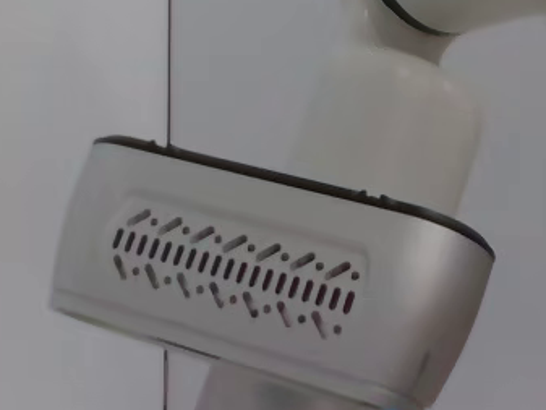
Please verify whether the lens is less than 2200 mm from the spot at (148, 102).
Yes

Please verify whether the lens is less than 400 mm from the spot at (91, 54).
No

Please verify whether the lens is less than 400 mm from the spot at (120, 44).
No

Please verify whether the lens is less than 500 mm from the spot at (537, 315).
No

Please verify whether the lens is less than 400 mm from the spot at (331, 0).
No

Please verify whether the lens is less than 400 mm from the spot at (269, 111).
No

